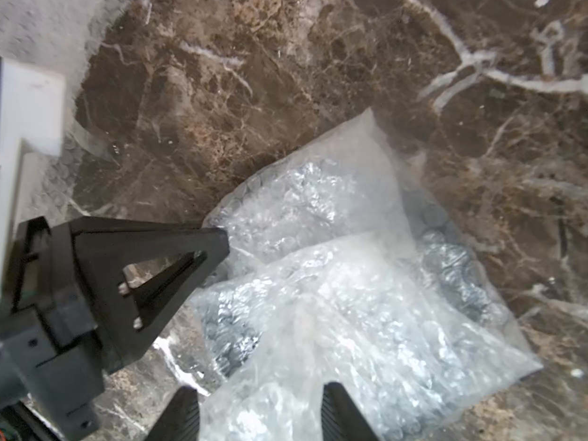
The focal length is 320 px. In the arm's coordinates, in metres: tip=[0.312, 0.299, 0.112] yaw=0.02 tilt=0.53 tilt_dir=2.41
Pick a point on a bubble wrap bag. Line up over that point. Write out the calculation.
Bubble wrap bag: at (350, 292)
Going straight down, the gripper lands at: (318, 308)
Offset right in the picture ≈ 0.015 m
Offset up in the picture ≈ 0.009 m
Picture right, in the arm's axes = (cos(yaw), sin(yaw)) = (cos(0.02), sin(0.02)) = (1.000, 0.020)
Picture up, in the arm's axes = (-sin(yaw), cos(yaw)) = (-0.020, 1.000)
Move = offset right · picture right + offset up · picture up = 0.015 · (1.000, 0.020) + 0.009 · (-0.020, 1.000) = (0.015, 0.009) m
Goal = tip + move = (0.312, 0.299) + (0.015, 0.009) = (0.327, 0.308) m
Distance to move = √(0.015² + 0.009²) = 0.017 m
Lined up before the move (within 0.02 m)? 0.017 < 0.02, so yes
